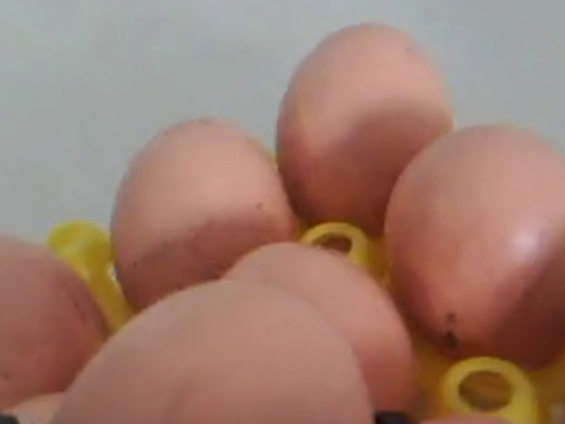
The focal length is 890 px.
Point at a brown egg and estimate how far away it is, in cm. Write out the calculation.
Location: (497, 243)
Opposite edges: (480, 356), (512, 130)
Size in pixels = sqrt((512 - 480)**2 + (356 - 130)**2) = 228 px
Real size ~ 4.5 cm
Distance = focal length * real size / size in pixels = 890 * 4.5 / 228 = 17.6 cm
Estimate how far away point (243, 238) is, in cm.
19.4
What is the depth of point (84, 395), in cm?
10.5
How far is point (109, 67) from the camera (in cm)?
35.8
